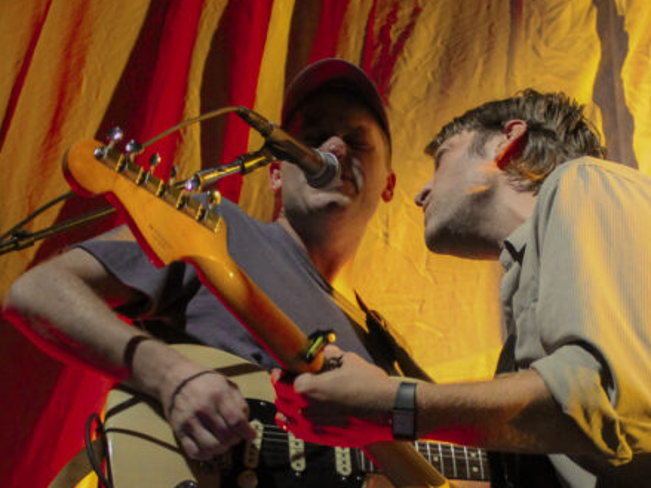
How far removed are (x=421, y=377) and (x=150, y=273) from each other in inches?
21.5

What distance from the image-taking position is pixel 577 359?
1215 millimetres

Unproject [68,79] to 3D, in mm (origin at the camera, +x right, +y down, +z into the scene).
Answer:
(-713, -457, 3323)

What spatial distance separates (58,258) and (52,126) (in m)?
1.33

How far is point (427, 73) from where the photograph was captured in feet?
9.23

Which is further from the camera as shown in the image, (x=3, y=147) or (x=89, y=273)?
(x=3, y=147)

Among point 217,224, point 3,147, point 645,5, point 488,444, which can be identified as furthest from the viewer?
point 3,147

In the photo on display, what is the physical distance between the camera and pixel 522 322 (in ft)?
4.73

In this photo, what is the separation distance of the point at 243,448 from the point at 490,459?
0.39m

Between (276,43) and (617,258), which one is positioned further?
(276,43)

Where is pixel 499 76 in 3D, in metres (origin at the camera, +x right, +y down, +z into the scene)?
(0.41, -0.40, 2.71)

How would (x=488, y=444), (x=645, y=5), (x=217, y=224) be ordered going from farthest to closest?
1. (x=645, y=5)
2. (x=217, y=224)
3. (x=488, y=444)

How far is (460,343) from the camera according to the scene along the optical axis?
8.13 feet

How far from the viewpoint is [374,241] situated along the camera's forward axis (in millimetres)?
2649

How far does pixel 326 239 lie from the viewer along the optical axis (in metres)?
2.30

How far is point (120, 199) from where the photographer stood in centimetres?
161

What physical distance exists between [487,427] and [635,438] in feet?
0.53

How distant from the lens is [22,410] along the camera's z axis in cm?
279

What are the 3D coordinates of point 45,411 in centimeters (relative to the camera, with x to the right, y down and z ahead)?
(-66, 40, 276)

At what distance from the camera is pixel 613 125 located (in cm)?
251

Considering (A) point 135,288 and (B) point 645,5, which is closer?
(A) point 135,288

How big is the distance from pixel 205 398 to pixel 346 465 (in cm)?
27

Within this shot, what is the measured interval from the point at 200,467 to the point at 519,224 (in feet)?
2.06
